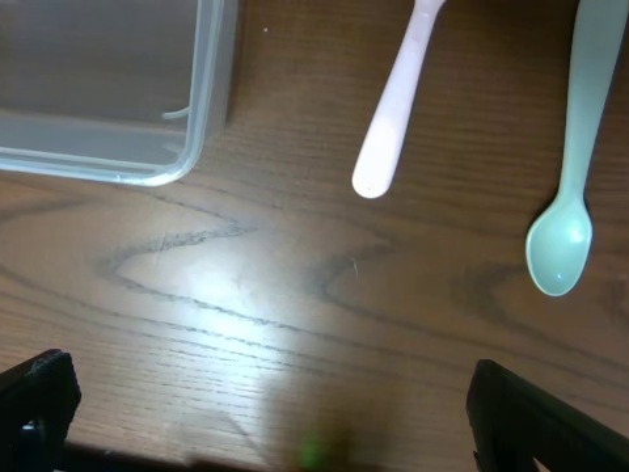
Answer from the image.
the container at (211,79) depth value ... 23.9 centimetres.
the container at (211,79) left or right of hand ... Left.
TCP correction for the fork at (391,125) ... 6.7 centimetres to the right / 2.9 centimetres up.
sideways alignment to the spoon at (566,243) ... 16.6 centimetres to the right.
the spoon at (566,243) along-axis distance ahead of gripper ... 14.0 centimetres.
forward end effector travel left to the fork at (391,125) ... 16.5 centimetres.
